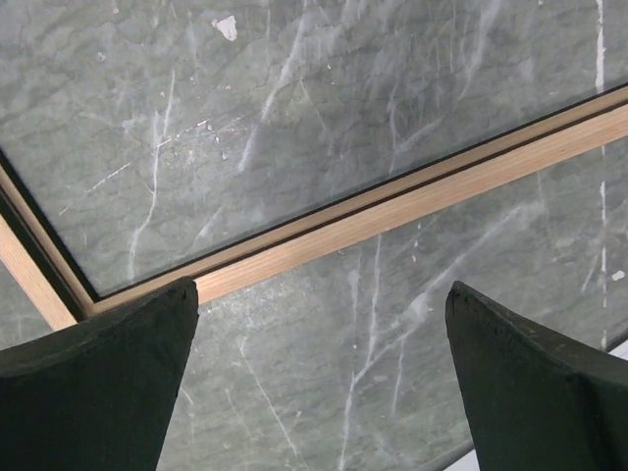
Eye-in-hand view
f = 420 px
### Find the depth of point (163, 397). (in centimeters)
12 centimeters

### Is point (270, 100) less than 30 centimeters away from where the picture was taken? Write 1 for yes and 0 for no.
1

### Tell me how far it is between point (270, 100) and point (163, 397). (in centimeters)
15 centimeters

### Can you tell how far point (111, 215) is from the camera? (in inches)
9 inches

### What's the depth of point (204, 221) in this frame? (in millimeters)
238 millimeters

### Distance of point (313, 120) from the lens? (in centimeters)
22 centimeters

